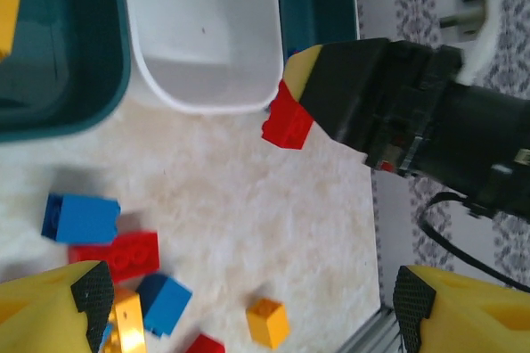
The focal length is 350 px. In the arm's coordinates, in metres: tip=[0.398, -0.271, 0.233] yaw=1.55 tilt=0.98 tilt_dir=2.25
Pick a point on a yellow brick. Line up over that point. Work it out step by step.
Yellow brick: pixel (267, 318)
Going straight down, the gripper lands at: (14, 225)
Offset right in the image ≈ 0.230 m
Offset up in the image ≈ -0.109 m
Image right, in the arm's axes = (cos(yaw), sin(yaw)) = (cos(1.55), sin(1.55)) = (0.021, 1.000)
Image up, in the arm's axes = (-sin(yaw), cos(yaw)) = (-1.000, 0.021)
Move = offset right · image right + offset up · image up = 0.230 · (0.021, 1.000) + (-0.109) · (-1.000, 0.021) = (0.114, 0.228) m
New position = tip + move = (0.398, -0.271) + (0.114, 0.228) = (0.512, -0.043) m
Distance to move = √(0.114² + 0.228²) = 0.255 m
Lined up before the move (within 0.02 m)? 0.255 ≥ 0.02, so no
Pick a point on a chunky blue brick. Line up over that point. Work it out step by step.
Chunky blue brick: pixel (164, 299)
Going straight down, the gripper lands at: (14, 225)
Offset right in the image ≈ 0.100 m
Offset up in the image ≈ -0.062 m
Image right, in the arm's axes = (cos(yaw), sin(yaw)) = (cos(1.55), sin(1.55)) = (0.021, 1.000)
Image up, in the arm's axes = (-sin(yaw), cos(yaw)) = (-1.000, 0.021)
Move = offset right · image right + offset up · image up = 0.100 · (0.021, 1.000) + (-0.062) · (-1.000, 0.021) = (0.064, 0.099) m
New position = tip + move = (0.398, -0.271) + (0.064, 0.099) = (0.462, -0.172) m
Distance to move = √(0.064² + 0.099²) = 0.118 m
Lined up before the move (within 0.02 m)? 0.118 ≥ 0.02, so no
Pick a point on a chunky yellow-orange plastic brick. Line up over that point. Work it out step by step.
Chunky yellow-orange plastic brick: pixel (125, 346)
Going straight down, the gripper lands at: (14, 225)
Offset right in the image ≈ 0.067 m
Offset up in the image ≈ -0.089 m
Image right, in the arm's axes = (cos(yaw), sin(yaw)) = (cos(1.55), sin(1.55)) = (0.021, 1.000)
Image up, in the arm's axes = (-sin(yaw), cos(yaw)) = (-1.000, 0.021)
Move = offset right · image right + offset up · image up = 0.067 · (0.021, 1.000) + (-0.089) · (-1.000, 0.021) = (0.090, 0.065) m
New position = tip + move = (0.398, -0.271) + (0.090, 0.065) = (0.488, -0.206) m
Distance to move = √(0.090² + 0.065²) = 0.111 m
Lined up before the move (within 0.02 m)? 0.111 ≥ 0.02, so no
